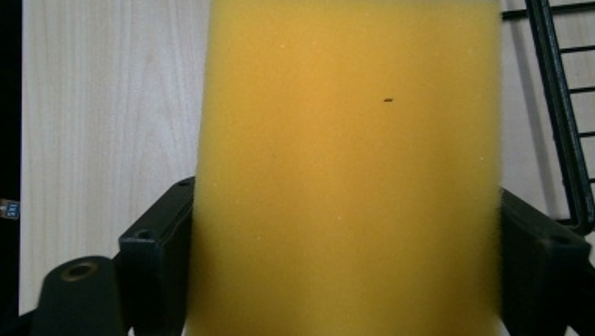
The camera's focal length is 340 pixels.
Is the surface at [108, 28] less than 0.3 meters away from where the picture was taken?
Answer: yes
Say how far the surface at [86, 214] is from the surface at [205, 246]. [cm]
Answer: Roughly 13.3 centimeters.
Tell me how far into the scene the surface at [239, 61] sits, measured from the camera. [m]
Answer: Close to 0.067 meters.
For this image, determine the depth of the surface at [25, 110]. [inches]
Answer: Looks like 7.0 inches.
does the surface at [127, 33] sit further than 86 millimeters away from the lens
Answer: yes
